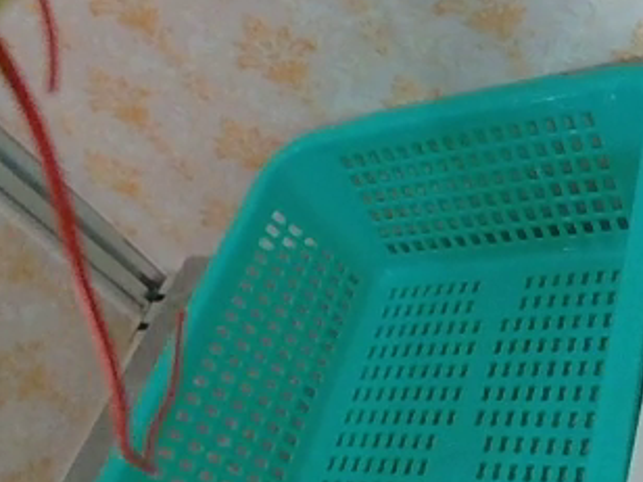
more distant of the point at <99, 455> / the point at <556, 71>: the point at <99, 455>
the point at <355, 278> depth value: 21 inches
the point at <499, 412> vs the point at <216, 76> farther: the point at <216, 76>
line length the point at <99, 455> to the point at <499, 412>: 13 inches
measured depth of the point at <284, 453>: 19 inches
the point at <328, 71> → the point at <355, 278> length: 5 inches
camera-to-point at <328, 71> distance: 19 inches
